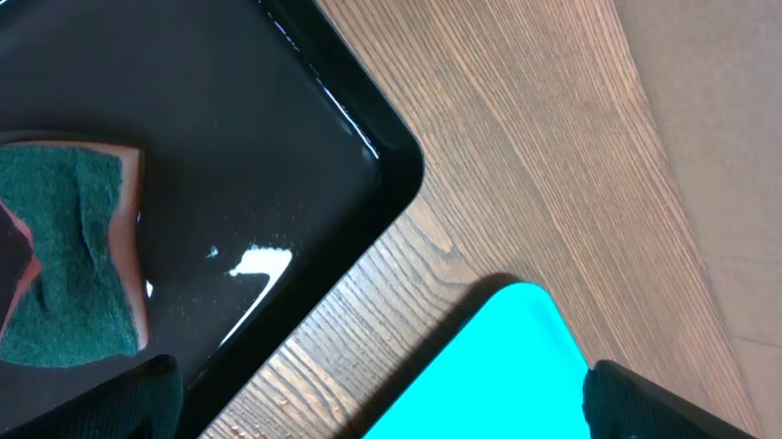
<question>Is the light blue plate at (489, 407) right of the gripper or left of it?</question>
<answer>Right</answer>
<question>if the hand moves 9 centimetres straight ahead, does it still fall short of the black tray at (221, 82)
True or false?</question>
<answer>True</answer>
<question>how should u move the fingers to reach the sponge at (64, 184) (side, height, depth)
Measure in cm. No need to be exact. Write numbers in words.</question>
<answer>Twelve centimetres to the left, two centimetres up and eight centimetres forward</answer>
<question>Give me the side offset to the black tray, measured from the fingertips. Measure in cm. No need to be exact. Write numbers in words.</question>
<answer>Eight centimetres to the left</answer>
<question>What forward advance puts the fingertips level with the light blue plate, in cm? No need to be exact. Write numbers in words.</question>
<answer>Seventeen centimetres</answer>
